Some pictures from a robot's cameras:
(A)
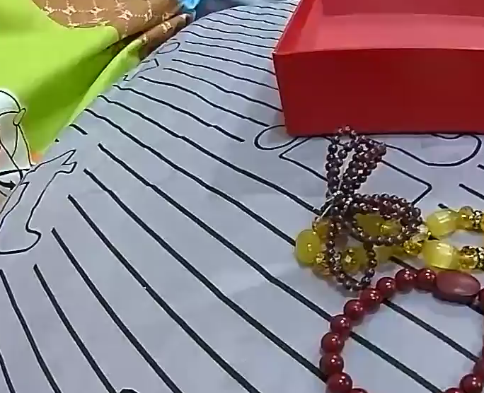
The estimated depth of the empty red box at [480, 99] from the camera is 19 centimetres.
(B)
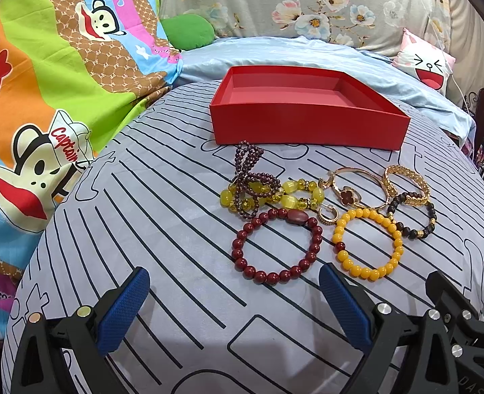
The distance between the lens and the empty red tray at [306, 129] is 21 centimetres.
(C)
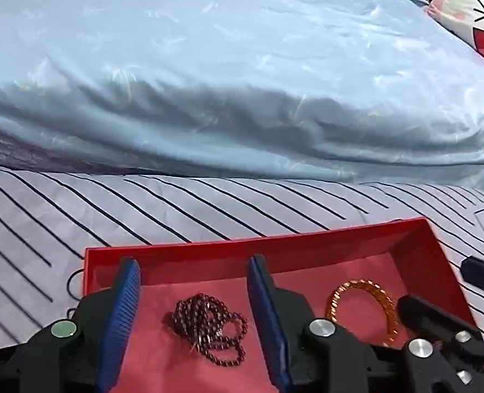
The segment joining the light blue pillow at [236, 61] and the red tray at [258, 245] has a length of 22 centimetres.
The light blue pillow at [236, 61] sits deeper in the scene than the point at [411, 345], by 27 centimetres.
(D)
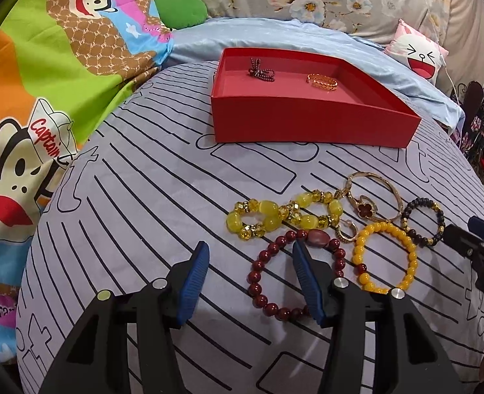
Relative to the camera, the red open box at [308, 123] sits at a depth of 17 centimetres.
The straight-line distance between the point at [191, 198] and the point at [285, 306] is 10 centimetres.
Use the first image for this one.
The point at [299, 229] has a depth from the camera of 18 centimetres.
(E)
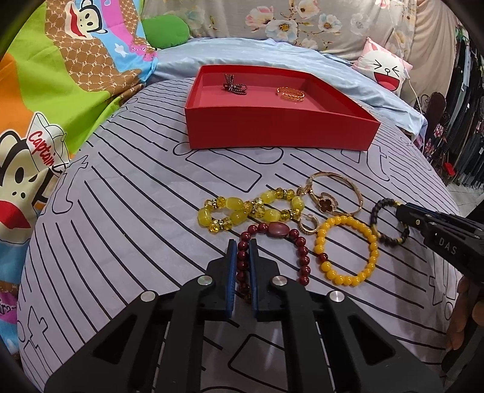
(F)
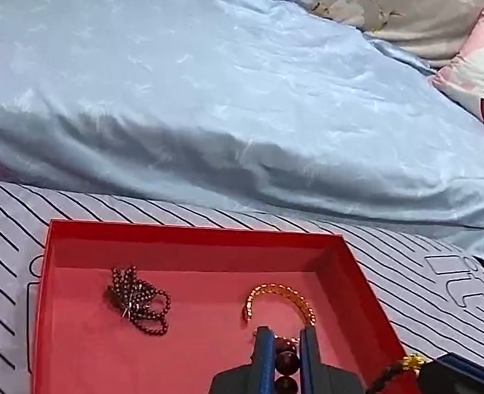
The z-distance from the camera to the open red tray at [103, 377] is 23 centimetres.
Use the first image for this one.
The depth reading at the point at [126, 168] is 25 centimetres.
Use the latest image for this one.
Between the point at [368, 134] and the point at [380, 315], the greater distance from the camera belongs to the point at [368, 134].
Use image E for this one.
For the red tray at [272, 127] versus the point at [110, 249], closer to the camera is the point at [110, 249].
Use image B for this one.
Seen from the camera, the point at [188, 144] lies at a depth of 24 centimetres.
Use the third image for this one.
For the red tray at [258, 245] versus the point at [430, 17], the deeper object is the point at [430, 17].
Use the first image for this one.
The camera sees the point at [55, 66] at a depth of 37 centimetres.
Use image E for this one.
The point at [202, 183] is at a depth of 17 centimetres.
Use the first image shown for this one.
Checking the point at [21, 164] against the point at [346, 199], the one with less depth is the point at [346, 199].
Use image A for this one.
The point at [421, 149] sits 21 centimetres from the camera.
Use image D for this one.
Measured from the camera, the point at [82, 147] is 20 centimetres away.
